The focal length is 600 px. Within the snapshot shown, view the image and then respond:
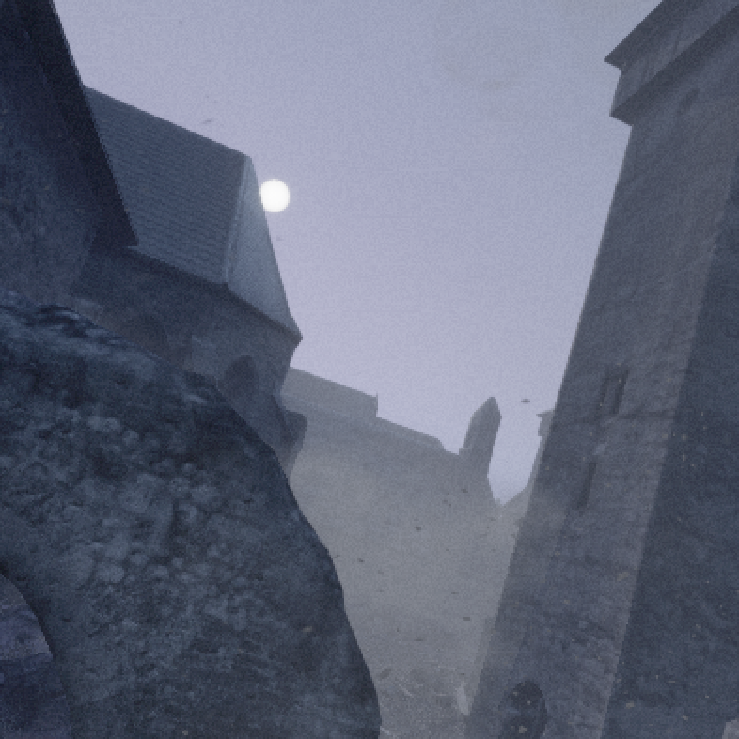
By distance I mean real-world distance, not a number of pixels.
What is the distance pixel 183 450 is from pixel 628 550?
26.1 ft

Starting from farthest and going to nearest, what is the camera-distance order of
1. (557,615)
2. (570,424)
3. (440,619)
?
(440,619)
(570,424)
(557,615)

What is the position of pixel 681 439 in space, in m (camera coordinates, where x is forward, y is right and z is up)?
(9.10, 4.48, -1.07)

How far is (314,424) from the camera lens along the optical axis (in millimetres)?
33417

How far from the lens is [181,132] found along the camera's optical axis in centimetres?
1692

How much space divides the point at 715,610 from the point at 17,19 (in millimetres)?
11307

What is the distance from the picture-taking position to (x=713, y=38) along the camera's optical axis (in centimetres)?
1212

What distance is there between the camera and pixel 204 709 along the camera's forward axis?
2608 mm

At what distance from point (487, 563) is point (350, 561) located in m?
6.99

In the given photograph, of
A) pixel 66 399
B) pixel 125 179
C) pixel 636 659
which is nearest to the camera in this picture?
pixel 66 399

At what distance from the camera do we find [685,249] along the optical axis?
34.7ft

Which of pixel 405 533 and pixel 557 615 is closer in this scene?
pixel 557 615

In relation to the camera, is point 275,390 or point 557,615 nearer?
point 557,615

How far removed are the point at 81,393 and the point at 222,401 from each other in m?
0.69

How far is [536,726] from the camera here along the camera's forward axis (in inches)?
392

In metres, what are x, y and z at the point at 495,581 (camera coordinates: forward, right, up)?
(28.92, 5.99, -10.43)

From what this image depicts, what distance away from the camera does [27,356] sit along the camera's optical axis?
111 inches

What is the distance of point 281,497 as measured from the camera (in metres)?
2.92

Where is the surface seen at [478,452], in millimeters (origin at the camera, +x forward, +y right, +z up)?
(35981, 6284, -5077)

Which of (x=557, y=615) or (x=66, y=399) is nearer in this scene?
(x=66, y=399)

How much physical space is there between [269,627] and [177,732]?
2.05 ft

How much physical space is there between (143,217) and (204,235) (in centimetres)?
141

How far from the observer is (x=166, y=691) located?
259 cm
